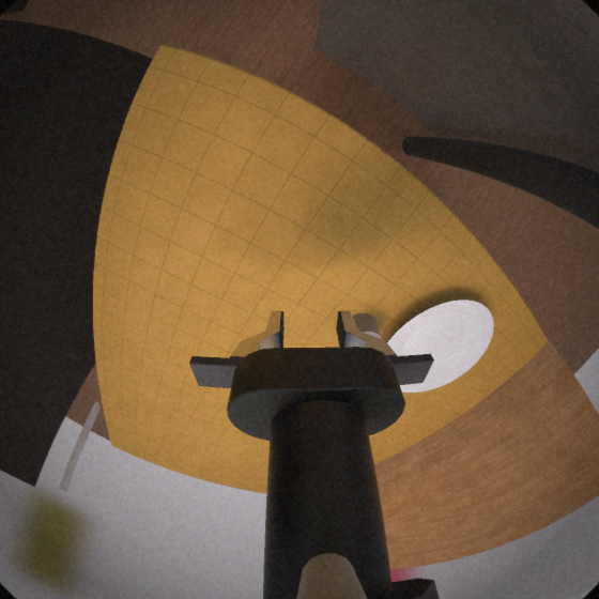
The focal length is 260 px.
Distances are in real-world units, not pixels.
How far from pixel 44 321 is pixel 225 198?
0.550 meters

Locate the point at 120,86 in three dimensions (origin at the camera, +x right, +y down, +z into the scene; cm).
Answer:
(-31.9, -38.0, 26.1)

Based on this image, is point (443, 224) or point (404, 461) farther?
point (404, 461)

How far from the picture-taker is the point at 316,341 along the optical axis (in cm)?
29.3

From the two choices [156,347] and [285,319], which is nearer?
[285,319]

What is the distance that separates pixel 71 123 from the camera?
0.704 ft

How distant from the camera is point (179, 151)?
172mm

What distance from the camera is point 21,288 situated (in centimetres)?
26.4

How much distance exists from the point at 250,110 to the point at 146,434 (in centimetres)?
67.4

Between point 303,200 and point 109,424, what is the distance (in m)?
0.703

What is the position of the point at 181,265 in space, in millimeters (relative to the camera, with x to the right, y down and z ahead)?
(-118, -34, 235)

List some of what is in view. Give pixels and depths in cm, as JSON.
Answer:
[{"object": "plate", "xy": [445, 340], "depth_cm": 29.2}]

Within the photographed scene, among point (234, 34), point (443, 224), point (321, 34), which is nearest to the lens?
point (443, 224)

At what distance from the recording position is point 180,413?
40.5 cm

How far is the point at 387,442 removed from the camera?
0.479 metres

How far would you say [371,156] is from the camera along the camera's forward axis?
179mm

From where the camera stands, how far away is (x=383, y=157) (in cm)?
17.9

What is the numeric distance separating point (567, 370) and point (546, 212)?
1.283 metres
